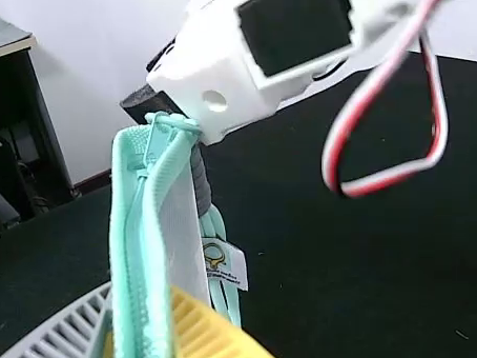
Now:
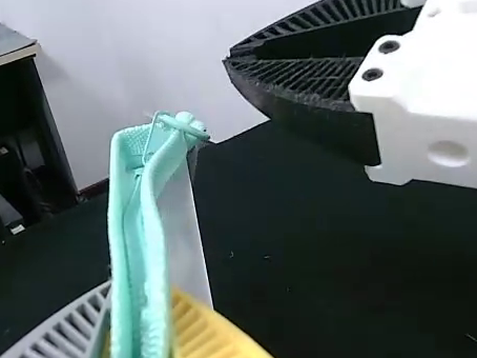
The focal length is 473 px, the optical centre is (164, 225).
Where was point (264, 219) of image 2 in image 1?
[261, 215]
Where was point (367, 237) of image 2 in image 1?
[363, 233]
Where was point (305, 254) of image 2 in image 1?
[301, 249]
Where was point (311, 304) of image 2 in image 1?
[308, 300]
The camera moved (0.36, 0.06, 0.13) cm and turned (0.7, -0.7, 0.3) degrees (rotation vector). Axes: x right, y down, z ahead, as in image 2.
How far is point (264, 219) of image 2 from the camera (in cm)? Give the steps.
Match in image 1: (261, 215)
Lens distortion: small
Corrected for the turn = (261, 215) rotated by (-0.7, 0.7, -0.3) degrees = (267, 220)
Shift in x = 267 − 264 = 3 px, too small to triangulate
Depth ≈ 50.1 cm
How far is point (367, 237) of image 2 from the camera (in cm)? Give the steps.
Match in image 1: (363, 233)
Lens distortion: small
Corrected for the turn = (363, 233) rotated by (-0.7, 0.7, -0.3) degrees = (370, 238)
Shift in x = 370 − 367 = 3 px, too small to triangulate
Depth ≈ 42.7 cm
